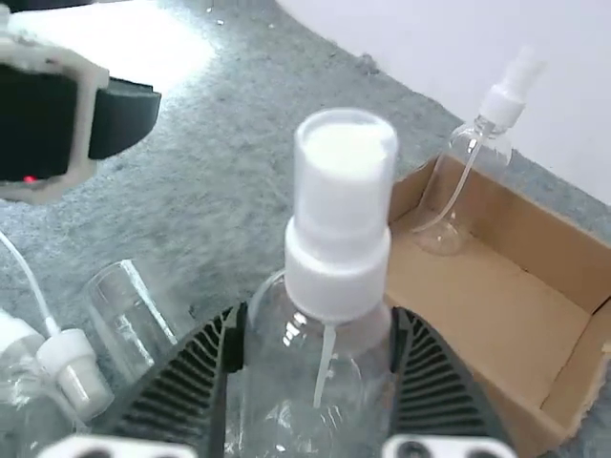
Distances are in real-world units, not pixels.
The estimated distance from the spot at pixel (580, 168) to the spot at pixel (131, 29) is 52.0cm.
From where the picture was taken, the spot at pixel (400, 133) is about 44.6cm away.
Depth-wise, of the spot at pixel (103, 371) and the spot at pixel (131, 29), the nearer is the spot at pixel (103, 371).
The spot at pixel (228, 162) is at a depth of 36.7cm.
